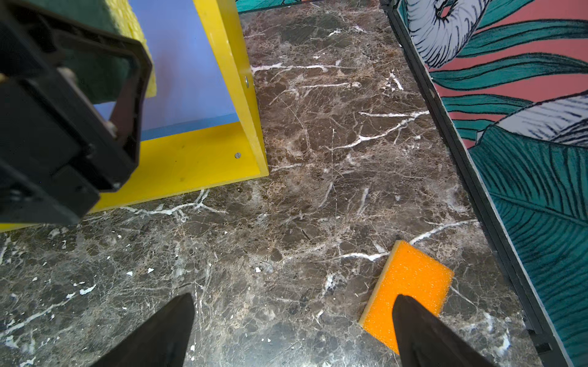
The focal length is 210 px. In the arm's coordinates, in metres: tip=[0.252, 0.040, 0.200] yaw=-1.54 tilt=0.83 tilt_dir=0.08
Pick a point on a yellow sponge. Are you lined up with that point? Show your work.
Yellow sponge: pixel (127, 24)
Spot straight below the gripper: (297, 284)
Offset right in the image ~ -0.092 m
Offset up in the image ~ 0.142 m
Image right, in the arm's axes = (cos(yaw), sin(yaw)) = (cos(-1.54), sin(-1.54)) = (0.031, -1.000)
Image up, in the arm's axes = (-sin(yaw), cos(yaw)) = (1.000, 0.031)
Move = offset right * image right + offset up * image up = -0.092 * (0.031, -1.000) + 0.142 * (1.000, 0.031) = (0.139, 0.096) m
Target = tip + move = (0.252, 0.040) + (0.139, 0.096) = (0.391, 0.136) m
Length of the move = sqrt(0.139**2 + 0.096**2) = 0.169 m
Lined up (within 0.02 m)? 0.169 >= 0.02, so no
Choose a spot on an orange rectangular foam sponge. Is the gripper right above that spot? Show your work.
Orange rectangular foam sponge: pixel (413, 276)
Spot straight below the gripper: (297, 284)
Offset right in the image ~ 0.144 m
Offset up in the image ~ 0.010 m
Image right, in the arm's axes = (cos(yaw), sin(yaw)) = (cos(-1.54), sin(-1.54)) = (0.031, -1.000)
Image up, in the arm's axes = (-sin(yaw), cos(yaw)) = (1.000, 0.031)
Move = offset right * image right + offset up * image up = 0.144 * (0.031, -1.000) + 0.010 * (1.000, 0.031) = (0.014, -0.144) m
Target = tip + move = (0.252, 0.040) + (0.014, -0.144) = (0.266, -0.104) m
Length of the move = sqrt(0.014**2 + (-0.144)**2) = 0.145 m
Lined up (within 0.02 m)? 0.145 >= 0.02, so no
